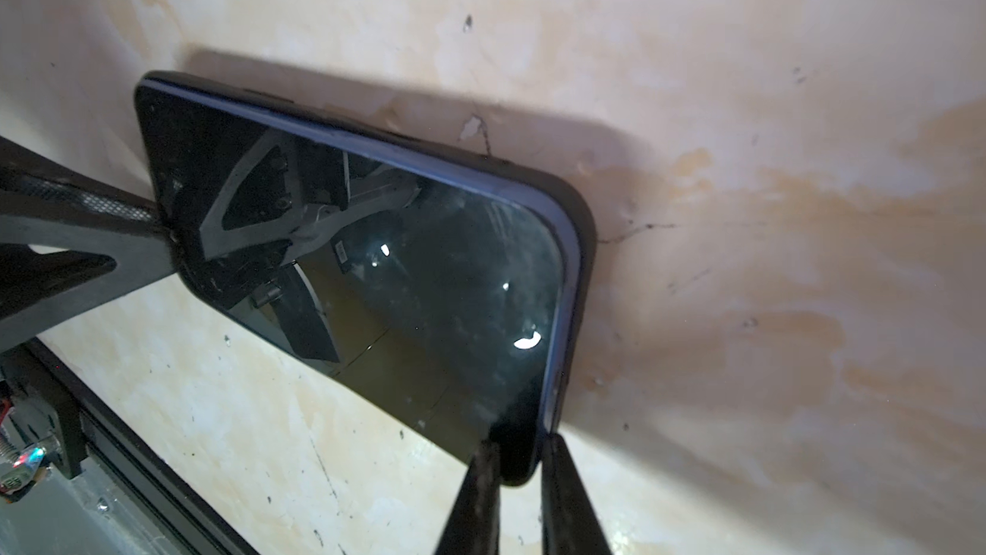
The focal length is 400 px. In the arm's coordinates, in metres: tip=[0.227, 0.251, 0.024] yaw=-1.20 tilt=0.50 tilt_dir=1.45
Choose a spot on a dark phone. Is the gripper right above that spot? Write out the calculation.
Dark phone: at (402, 256)
Going straight down, the gripper lands at: (513, 457)
Gap right in the picture ≈ -0.027 m
Gap up in the picture ≈ 0.044 m
Picture right, in the arm's axes = (cos(yaw), sin(yaw)) = (cos(-1.20), sin(-1.20)) = (0.362, -0.932)
Picture up, in the arm's axes = (-sin(yaw), cos(yaw)) = (0.932, 0.362)
Move = gap right × picture right + gap up × picture up = -0.027 × (0.362, -0.932) + 0.044 × (0.932, 0.362) = (0.031, 0.041) m
Target = tip + move = (0.227, 0.251) + (0.031, 0.041) = (0.258, 0.292) m
Distance to move = √(0.031² + 0.041²) = 0.051 m
Lined up (within 0.02 m)? 0.051 ≥ 0.02, so no
